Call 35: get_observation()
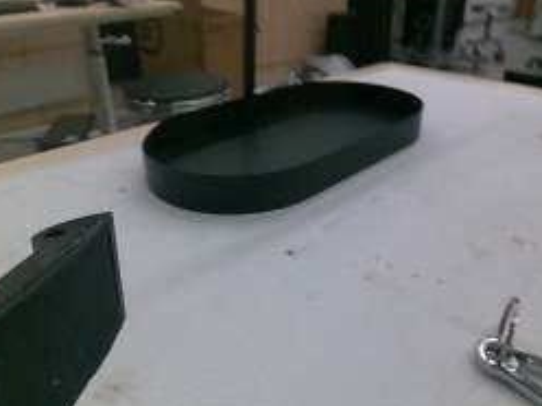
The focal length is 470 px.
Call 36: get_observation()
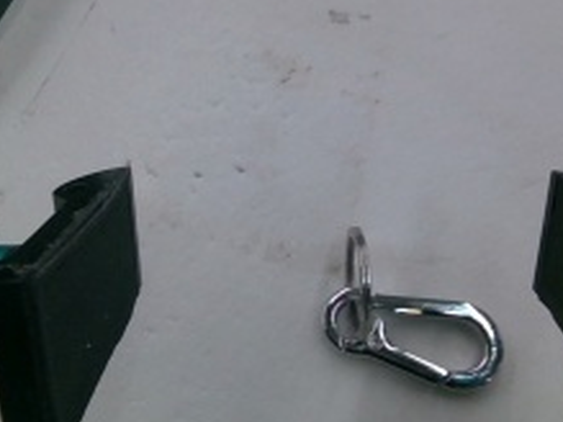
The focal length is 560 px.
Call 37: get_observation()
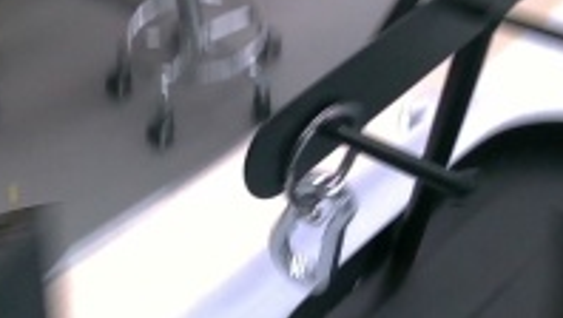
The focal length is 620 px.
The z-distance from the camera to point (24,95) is 165.1 cm.
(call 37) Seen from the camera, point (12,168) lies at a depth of 144.7 cm.
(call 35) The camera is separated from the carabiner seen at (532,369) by 19.9 cm.
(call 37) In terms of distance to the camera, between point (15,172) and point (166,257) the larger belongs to point (15,172).
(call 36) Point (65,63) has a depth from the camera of 21.2 cm.
